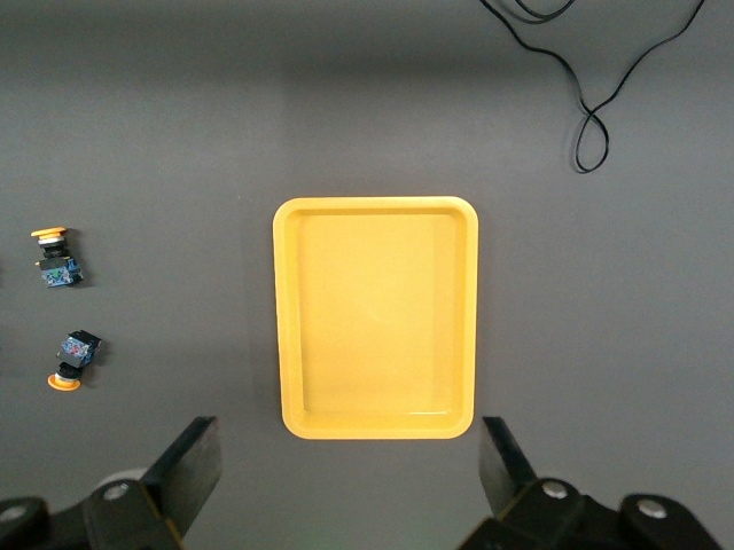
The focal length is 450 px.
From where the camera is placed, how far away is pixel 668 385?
0.63 m

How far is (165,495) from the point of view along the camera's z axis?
11.5 cm

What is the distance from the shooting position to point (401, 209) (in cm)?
58.2

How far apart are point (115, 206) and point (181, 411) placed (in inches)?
12.18

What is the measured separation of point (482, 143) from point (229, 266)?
38.1cm

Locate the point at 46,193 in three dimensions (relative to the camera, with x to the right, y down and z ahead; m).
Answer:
(-0.449, -0.116, 0.610)

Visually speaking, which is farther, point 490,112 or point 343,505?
point 343,505

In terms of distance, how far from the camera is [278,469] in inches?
26.10

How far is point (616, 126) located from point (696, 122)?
0.10 meters

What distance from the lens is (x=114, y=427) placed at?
0.66 m

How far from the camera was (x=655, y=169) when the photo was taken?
583mm

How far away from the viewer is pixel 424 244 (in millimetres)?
605

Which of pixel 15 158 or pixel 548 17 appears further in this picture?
pixel 15 158

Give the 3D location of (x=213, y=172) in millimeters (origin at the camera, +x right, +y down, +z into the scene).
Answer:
(-212, -141, 599)

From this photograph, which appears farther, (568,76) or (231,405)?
(231,405)

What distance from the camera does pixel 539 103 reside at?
0.57 m

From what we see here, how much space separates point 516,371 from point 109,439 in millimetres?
612

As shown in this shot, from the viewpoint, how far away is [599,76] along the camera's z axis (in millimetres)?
568

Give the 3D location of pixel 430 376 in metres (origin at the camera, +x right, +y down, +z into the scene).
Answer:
(0.086, 0.143, 0.634)

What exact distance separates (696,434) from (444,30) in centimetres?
66.8

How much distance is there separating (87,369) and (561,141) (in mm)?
741
